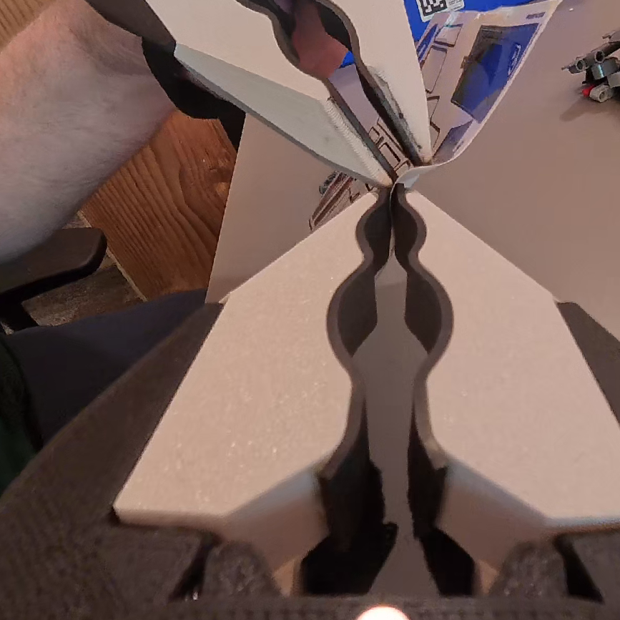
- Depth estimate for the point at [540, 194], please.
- 28.4 cm
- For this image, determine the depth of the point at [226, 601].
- 5.7 cm
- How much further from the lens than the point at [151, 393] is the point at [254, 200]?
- 31.0 cm
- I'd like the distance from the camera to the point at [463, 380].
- 8.0 cm
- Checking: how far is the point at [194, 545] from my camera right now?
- 6.6 cm
